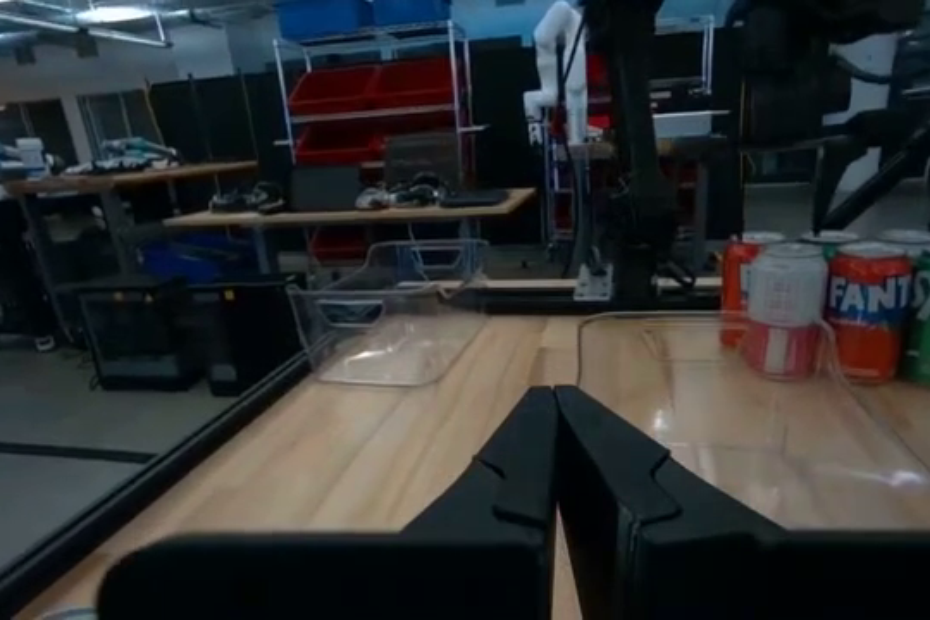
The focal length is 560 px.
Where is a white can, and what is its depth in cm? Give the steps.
Location: (789, 272)
Edges: (785, 327), (791, 242)
Size in pixels = √((791 − 785)² + (327 − 242)²) = 85 px
Physical size ≈ 8.2 cm
Depth = focal length × physical size ÷ size in pixels = 560 × 8.2 ÷ 85 = 54.0 cm
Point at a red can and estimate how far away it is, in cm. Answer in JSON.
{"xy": [868, 266], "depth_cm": 47.9}
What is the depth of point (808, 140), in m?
0.467
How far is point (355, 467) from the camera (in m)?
0.448
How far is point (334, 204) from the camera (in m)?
2.817
